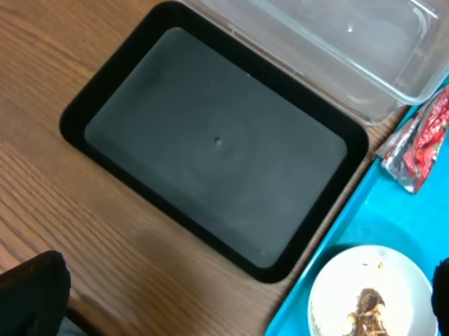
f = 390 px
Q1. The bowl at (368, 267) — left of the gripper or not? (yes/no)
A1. No.

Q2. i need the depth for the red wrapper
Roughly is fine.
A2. Roughly 40 cm.

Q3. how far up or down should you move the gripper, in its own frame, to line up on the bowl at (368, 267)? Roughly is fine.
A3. 21 cm down.

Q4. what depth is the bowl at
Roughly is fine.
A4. Roughly 38 cm.

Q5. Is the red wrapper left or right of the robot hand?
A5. Right.

